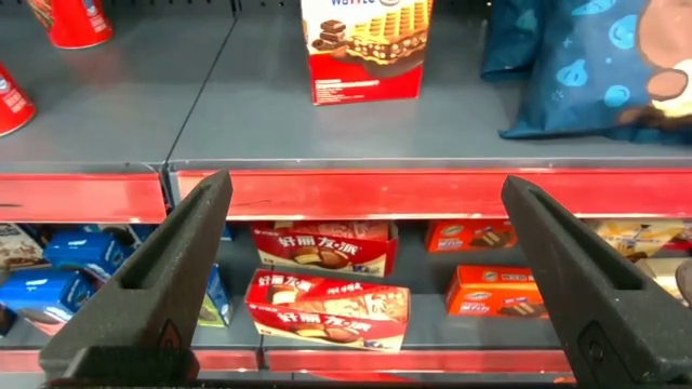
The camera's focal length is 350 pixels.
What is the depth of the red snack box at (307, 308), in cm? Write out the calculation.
True span ≈ 24.2 cm
Edge pixels: (245, 300), (407, 321)
Span in pixels = sqrt((407 - 245)^2 + (321 - 300)^2) = 163 px
Depth = focal length * true span / span in pixels = 350 * 24.2 / 163 = 52.0 cm
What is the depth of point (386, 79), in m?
0.315
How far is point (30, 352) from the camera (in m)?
0.579
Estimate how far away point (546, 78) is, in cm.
26.3
